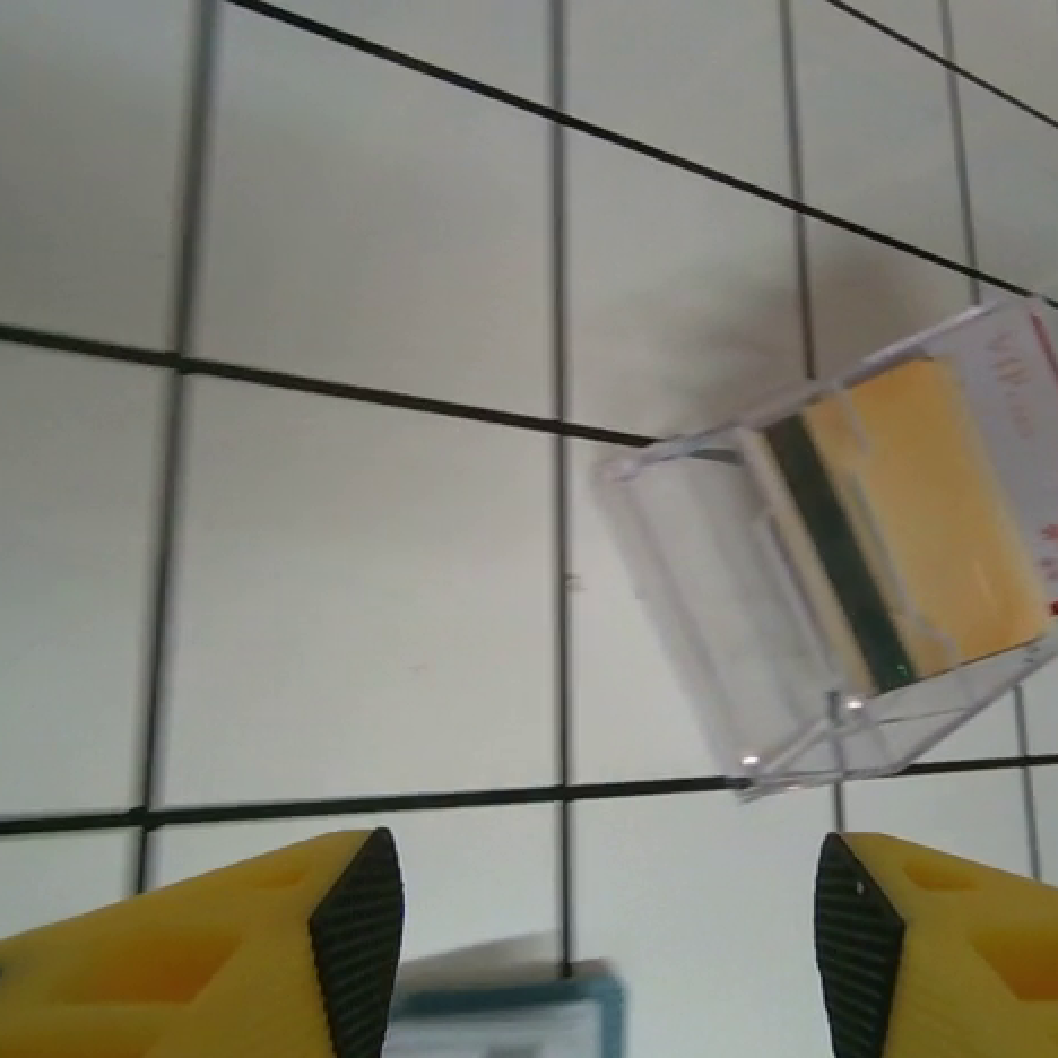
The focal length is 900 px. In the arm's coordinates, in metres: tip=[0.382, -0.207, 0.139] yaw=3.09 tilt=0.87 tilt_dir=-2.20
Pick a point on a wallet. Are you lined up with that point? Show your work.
Wallet: pixel (498, 1029)
Spot straight below the gripper: (290, 814)
Error right in the image ≈ 0.049 m
Error up in the image ≈ -0.049 m
Image right, in the arm's axes = (cos(yaw), sin(yaw)) = (cos(3.09), sin(3.09)) = (-0.999, 0.052)
Image up, in the arm's axes = (-sin(yaw), cos(yaw)) = (-0.052, -0.999)
Move = error right × image right + error up × image up = 0.049 × (-0.999, 0.052) + (-0.049) × (-0.052, -0.999) = (-0.046, 0.051) m
Target = tip + move = (0.382, -0.207) + (-0.046, 0.051) = (0.336, -0.156) m
Length of the move = √((-0.046)² + 0.051²) = 0.069 m
Lined up (within 0.02 m)? 0.069 ≥ 0.02, so no
